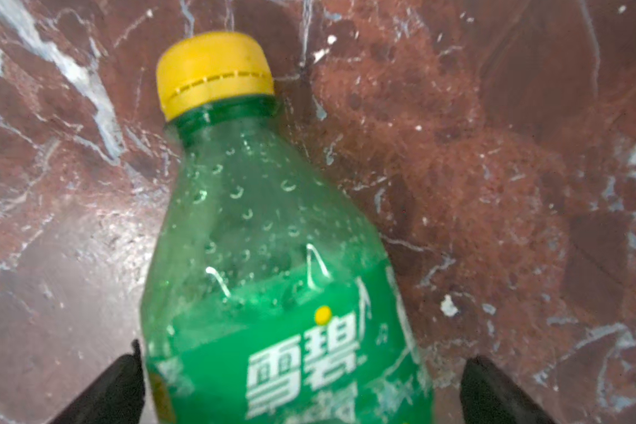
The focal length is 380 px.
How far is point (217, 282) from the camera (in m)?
0.075
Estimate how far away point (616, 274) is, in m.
0.119
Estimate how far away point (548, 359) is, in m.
0.121
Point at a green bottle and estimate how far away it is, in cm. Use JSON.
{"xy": [290, 381], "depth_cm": 6.8}
